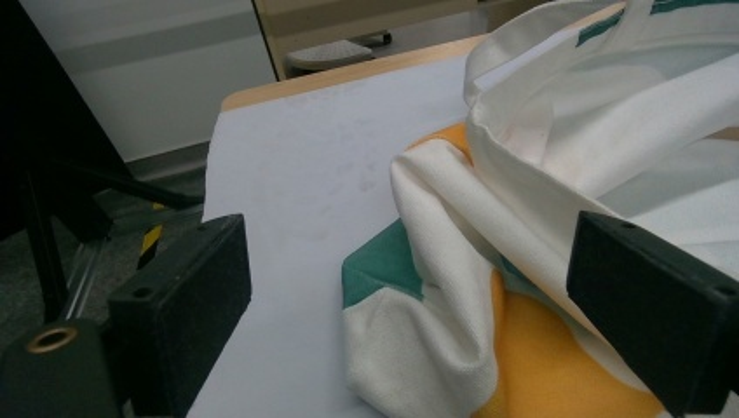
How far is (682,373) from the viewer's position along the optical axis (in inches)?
2.61

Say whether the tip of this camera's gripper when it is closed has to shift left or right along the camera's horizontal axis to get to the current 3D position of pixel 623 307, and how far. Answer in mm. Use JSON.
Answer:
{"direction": "right", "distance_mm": 44}

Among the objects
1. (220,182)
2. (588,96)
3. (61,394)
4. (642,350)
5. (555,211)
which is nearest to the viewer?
(61,394)

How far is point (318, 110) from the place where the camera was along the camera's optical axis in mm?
363

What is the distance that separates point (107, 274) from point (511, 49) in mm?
1182

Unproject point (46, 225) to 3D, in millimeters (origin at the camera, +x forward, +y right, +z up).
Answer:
(988, -852, -43)

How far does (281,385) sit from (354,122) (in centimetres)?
23.0

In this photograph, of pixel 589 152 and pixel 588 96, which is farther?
pixel 588 96

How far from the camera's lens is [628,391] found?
143 millimetres

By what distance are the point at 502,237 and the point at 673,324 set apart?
0.305ft

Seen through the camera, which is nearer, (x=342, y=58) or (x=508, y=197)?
(x=508, y=197)

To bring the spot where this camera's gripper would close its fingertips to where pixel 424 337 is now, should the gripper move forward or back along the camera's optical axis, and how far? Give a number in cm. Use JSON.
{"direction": "forward", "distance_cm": 3.3}

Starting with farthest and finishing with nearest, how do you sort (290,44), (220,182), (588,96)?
(290,44) > (220,182) > (588,96)

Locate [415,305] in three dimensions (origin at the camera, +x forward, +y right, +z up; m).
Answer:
(0.158, 0.019, -0.040)

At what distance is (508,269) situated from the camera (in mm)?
177

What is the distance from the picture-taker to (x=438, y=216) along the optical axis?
0.17 m

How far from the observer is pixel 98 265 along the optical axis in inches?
42.43

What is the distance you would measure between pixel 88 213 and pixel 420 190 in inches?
49.68

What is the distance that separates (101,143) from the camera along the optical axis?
1.07 meters

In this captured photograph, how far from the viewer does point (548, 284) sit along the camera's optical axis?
0.15 m

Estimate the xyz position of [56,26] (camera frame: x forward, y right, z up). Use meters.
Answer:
(1.038, -0.865, 0.504)

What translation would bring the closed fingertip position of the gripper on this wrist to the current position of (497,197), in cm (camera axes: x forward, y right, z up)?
(5.4, 4.7, 1.3)

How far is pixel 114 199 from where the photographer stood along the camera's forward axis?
1296mm

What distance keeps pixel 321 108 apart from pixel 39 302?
113.3 cm

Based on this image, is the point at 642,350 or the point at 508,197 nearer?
the point at 642,350

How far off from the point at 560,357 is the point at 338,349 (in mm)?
98

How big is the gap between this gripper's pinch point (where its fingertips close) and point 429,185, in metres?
0.07
